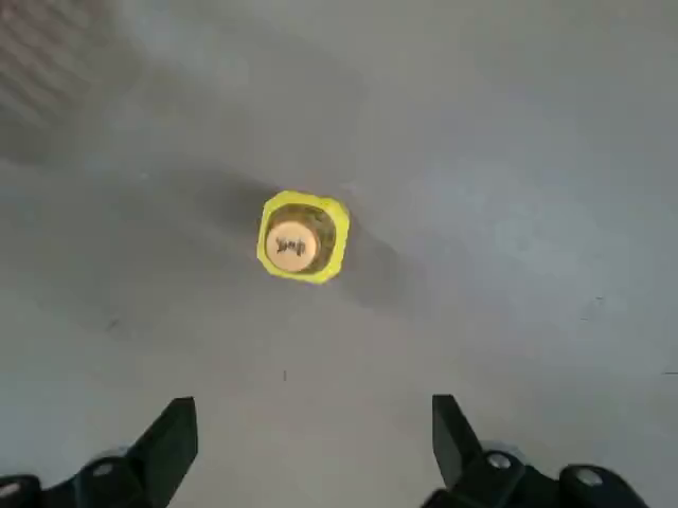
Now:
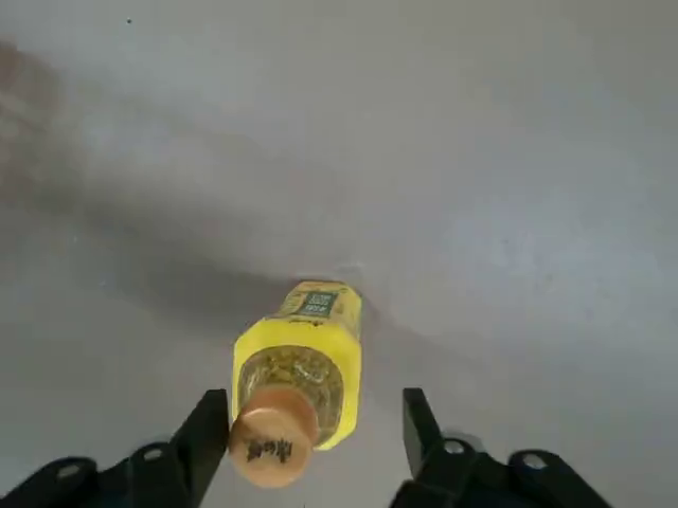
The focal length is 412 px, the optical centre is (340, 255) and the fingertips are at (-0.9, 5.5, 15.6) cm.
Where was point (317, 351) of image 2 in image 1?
[323, 211]
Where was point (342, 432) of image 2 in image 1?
[331, 269]
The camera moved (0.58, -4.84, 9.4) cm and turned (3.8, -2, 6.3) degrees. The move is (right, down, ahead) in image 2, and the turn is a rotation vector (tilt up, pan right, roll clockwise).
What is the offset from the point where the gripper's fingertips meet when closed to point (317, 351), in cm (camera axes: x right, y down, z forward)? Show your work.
Same point in image 1: (323, 211)
Lens distortion: small
Without the rotation = (323, 211) rotated by (-3.8, 2, -6.3) degrees = (334, 240)
Parallax in y = 240 - 351 = -111 px
Pixels from centre = 240 - 255 = -15 px
Depth = (focal length * move down - pixels from centre * move ahead) / parallax = (412 * (-4.84) - (-15) * 9.4) / (-111) = (-1994.08 - (-141)) / (-111) = -1853.08 / (-111) = 16.7 cm
Right of the camera = (x - centre x) * depth / focal length = (317 - 340) * 16.7 / 412 = -0.9 cm
Down from the camera = (y - centre y) * depth / focal length = (351 - 255) * 16.7 / 412 = 3.9 cm
Offset = (right, down, depth) - fingertips = (-0.9, 3.9, 16.7) - (-0.9, 5.5, 15.6) = (0.0, -1.6, 1.1) cm
Between the fingers? maybe
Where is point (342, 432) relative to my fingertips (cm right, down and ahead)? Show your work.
Same point in image 1: (331, 269)
Lens distortion: small
Without the rotation = (331, 269) rotated by (-3.8, 2, -6.3) degrees = (348, 297)
Parallax in y = 297 - 432 = -135 px
Pixels from centre = 297 - 255 = 42 px
Depth = (focal length * move down - pixels from centre * move ahead) / parallax = (412 * (-4.84) - 42 * 9.4) / (-135) = (-1994.08 - 394.8) / (-135) = -2388.88 / (-135) = 17.7 cm
Right of the camera = (x - centre x) * depth / focal length = (342 - 340) * 17.7 / 412 = 0.1 cm
Down from the camera = (y - centre y) * depth / focal length = (432 - 255) * 17.7 / 412 = 7.6 cm
Offset = (right, down, depth) - fingertips = (0.1, 7.6, 17.7) - (-0.9, 5.5, 15.6) = (1.0, 2.1, 2.1) cm
Between the fingers? no
